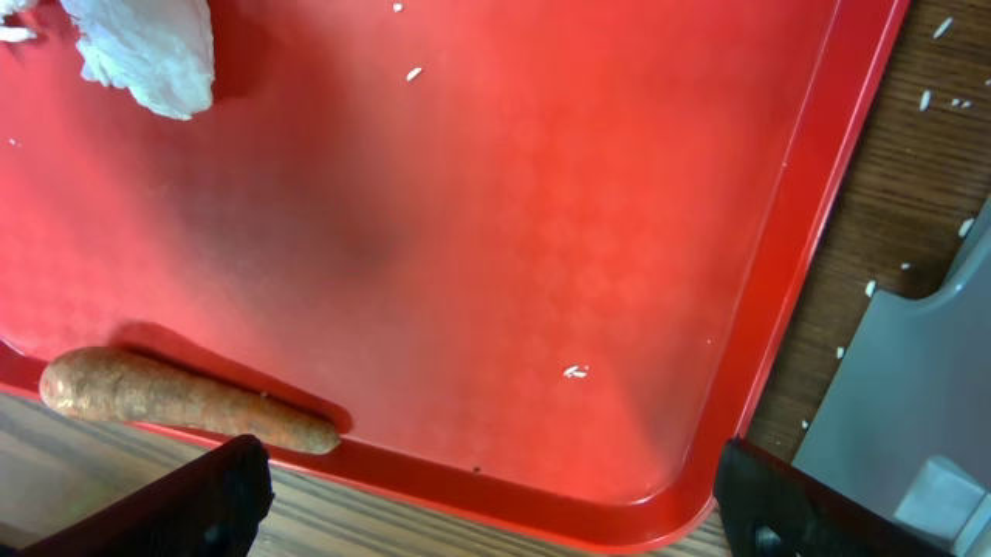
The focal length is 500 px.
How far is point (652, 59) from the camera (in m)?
0.179
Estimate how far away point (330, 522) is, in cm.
27.6
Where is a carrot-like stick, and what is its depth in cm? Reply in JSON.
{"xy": [104, 384], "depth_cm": 23.5}
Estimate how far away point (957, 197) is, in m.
0.178
